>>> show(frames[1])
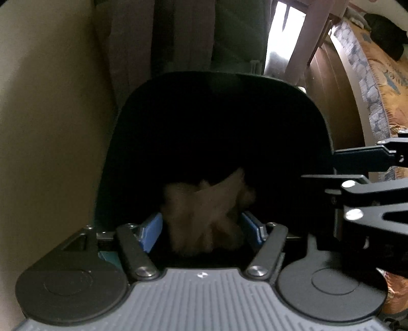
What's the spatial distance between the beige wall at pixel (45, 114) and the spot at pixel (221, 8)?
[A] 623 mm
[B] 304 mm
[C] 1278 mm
[B] 304 mm
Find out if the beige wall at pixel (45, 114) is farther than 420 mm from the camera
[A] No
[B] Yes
[A] No
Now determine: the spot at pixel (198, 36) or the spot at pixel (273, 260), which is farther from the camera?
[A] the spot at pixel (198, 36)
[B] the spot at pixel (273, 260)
[A] the spot at pixel (198, 36)
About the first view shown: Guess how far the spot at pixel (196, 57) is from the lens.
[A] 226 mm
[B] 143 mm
[A] 226 mm
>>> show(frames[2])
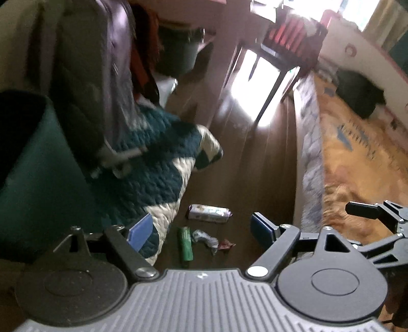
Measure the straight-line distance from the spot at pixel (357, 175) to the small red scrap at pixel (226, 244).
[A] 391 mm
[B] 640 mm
[B] 640 mm
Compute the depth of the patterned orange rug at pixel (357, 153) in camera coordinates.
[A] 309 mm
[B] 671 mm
[B] 671 mm
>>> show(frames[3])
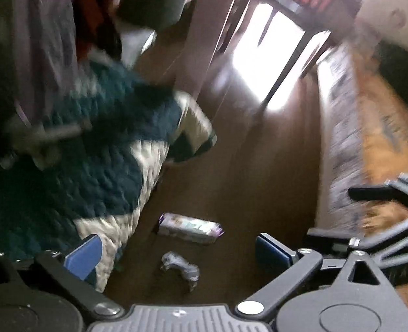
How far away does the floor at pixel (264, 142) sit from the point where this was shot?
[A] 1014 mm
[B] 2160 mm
[A] 1014 mm
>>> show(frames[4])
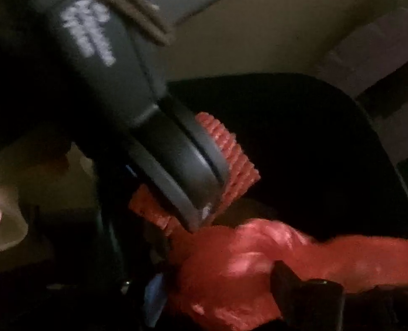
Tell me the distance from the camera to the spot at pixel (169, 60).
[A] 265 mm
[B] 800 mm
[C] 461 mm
[C] 461 mm
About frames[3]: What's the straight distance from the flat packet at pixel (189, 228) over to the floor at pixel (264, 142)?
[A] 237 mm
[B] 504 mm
[B] 504 mm
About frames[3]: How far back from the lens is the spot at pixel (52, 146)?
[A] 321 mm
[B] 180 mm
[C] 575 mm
[A] 321 mm
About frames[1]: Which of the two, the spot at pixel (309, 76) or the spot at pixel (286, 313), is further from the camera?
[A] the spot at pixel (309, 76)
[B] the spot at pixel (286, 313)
[A] the spot at pixel (309, 76)
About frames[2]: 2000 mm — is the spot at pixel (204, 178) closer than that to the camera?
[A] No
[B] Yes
[B] Yes
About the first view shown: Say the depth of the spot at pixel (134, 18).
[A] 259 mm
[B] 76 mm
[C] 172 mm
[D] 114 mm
[C] 172 mm
